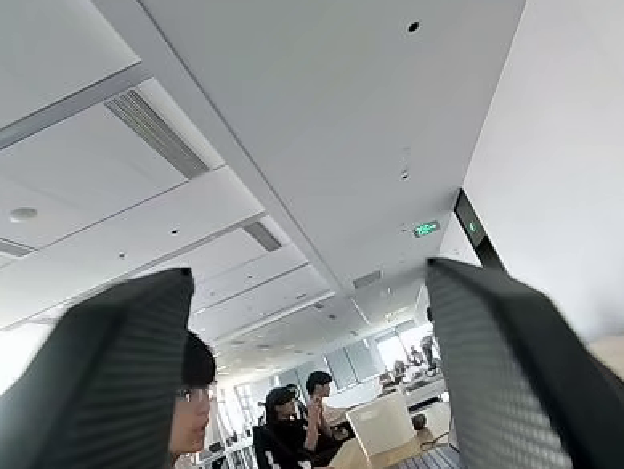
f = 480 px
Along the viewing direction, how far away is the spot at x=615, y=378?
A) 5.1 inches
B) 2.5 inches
B)
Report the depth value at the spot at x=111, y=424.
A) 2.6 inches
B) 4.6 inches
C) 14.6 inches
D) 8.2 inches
A)
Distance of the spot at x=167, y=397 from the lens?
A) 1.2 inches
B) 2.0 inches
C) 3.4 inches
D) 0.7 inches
C)
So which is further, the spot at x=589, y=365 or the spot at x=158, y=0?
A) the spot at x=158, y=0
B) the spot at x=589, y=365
A)
